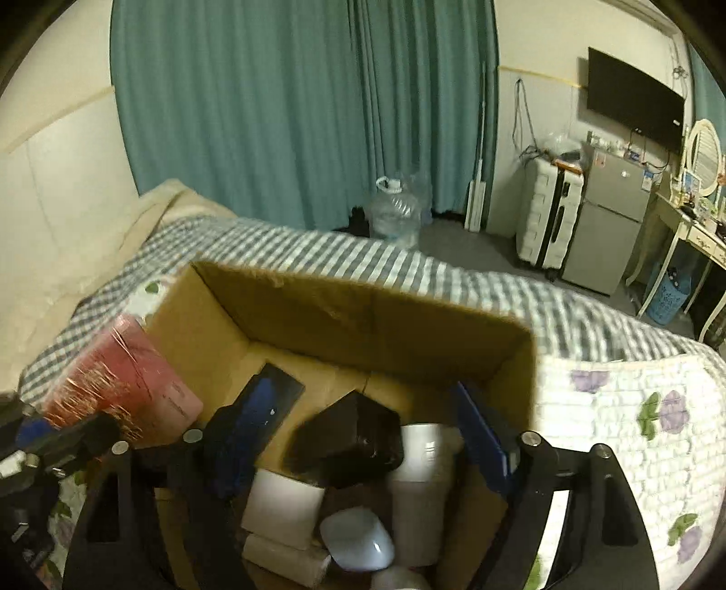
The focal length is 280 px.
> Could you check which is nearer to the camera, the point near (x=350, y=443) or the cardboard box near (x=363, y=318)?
point near (x=350, y=443)
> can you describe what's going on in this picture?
an open cardboard box with a mix of dark and white items inside sits on a bed with a floral, checked-edge cover, and black gripper parts reach in from the bottom of the view. a reddish box-like item is by the left side of the carton. behind the bed there are green curtains, a white suitcase, a small fridge, a wall-mounted tv and a white dressing table with a mirror.
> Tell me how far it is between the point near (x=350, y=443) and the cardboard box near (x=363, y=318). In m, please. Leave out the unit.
0.070
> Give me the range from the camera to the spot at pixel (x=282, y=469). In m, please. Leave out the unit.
0.176
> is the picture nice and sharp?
not really, it's a bit soft and smeary, especially around the reddish item on the left.
